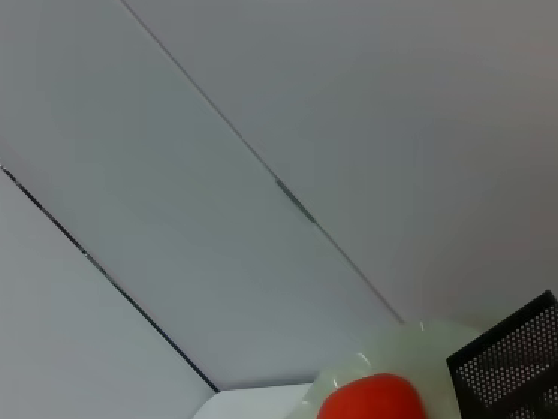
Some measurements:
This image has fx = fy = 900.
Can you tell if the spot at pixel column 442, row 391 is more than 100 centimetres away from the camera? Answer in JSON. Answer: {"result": false}
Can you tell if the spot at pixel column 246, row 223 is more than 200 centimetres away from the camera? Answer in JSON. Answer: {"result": false}
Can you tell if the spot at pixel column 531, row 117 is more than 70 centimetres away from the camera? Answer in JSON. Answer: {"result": false}
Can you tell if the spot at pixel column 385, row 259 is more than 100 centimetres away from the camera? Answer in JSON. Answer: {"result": false}
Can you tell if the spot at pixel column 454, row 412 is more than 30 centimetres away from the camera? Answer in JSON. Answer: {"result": true}
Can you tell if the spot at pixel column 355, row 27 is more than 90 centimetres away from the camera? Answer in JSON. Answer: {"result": false}
